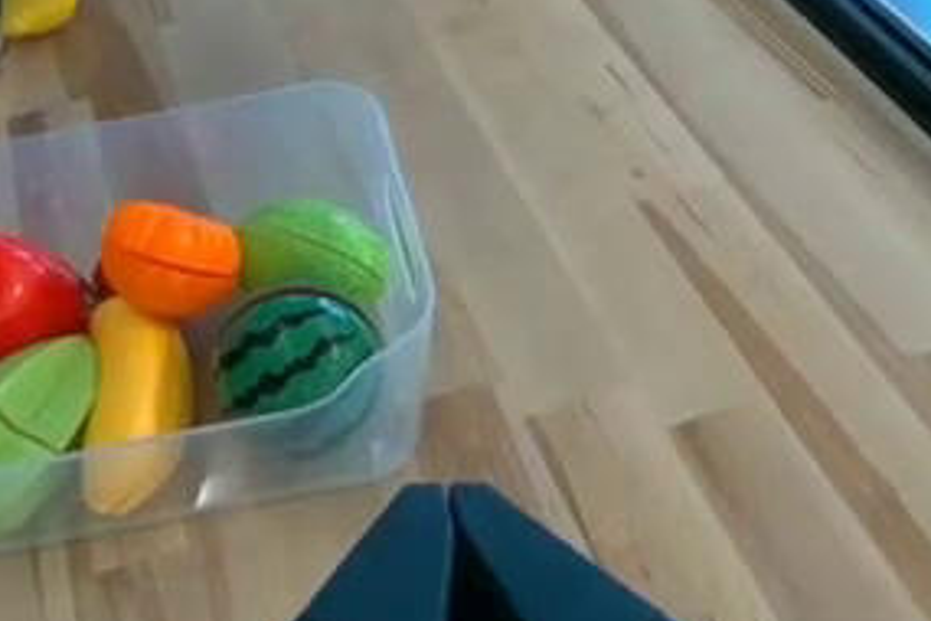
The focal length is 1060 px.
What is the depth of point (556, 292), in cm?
44.1
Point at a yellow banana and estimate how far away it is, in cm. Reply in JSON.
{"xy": [145, 357], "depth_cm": 38.2}
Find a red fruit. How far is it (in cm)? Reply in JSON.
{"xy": [4, 305], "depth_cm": 39.2}
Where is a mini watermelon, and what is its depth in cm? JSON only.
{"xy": [295, 344], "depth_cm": 37.2}
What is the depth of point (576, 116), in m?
0.511
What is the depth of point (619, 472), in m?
0.385
